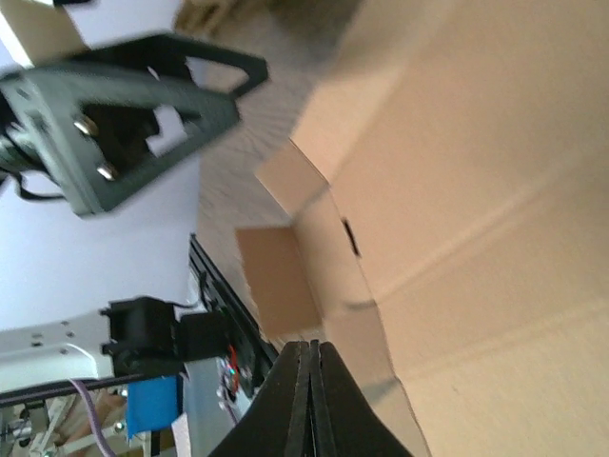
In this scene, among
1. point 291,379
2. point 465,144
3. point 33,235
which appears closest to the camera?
point 291,379

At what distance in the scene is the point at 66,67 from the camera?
14.9cm

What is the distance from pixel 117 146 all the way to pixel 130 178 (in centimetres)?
1.6

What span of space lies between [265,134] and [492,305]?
0.29 metres

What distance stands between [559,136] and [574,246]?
0.04 meters

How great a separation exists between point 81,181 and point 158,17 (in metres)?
0.58

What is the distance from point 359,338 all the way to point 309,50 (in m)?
0.23

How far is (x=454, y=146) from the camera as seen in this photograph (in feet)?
0.60

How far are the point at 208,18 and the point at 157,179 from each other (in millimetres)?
427

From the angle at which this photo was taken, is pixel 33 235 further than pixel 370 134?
Yes

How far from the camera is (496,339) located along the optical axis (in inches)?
6.49

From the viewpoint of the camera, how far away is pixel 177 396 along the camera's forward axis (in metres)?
0.91

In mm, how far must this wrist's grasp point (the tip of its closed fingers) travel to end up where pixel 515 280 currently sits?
109

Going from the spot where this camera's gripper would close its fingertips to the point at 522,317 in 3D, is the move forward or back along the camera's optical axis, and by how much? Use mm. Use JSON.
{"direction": "forward", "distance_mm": 59}

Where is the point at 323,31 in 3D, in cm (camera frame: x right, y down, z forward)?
(1.6, -15.5, 29.1)

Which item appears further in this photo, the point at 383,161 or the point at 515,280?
the point at 383,161

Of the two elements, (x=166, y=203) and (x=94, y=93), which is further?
(x=166, y=203)

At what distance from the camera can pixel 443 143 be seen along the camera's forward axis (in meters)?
0.19

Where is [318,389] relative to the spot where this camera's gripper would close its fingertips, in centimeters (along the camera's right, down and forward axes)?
(0.2, -0.2, -2.1)

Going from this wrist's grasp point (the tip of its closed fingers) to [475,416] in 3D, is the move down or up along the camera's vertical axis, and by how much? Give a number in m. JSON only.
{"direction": "down", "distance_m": 0.055}

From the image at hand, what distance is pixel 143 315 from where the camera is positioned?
424 millimetres

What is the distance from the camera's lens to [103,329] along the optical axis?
407 millimetres

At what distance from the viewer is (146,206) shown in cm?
69.6

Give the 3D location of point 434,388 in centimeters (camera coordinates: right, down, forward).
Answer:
(7.0, 8.6, 19.7)

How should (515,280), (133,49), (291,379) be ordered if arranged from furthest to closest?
(133,49), (515,280), (291,379)

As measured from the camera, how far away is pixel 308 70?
31.2cm

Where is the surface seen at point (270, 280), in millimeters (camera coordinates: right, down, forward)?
(-24, 39, 277)
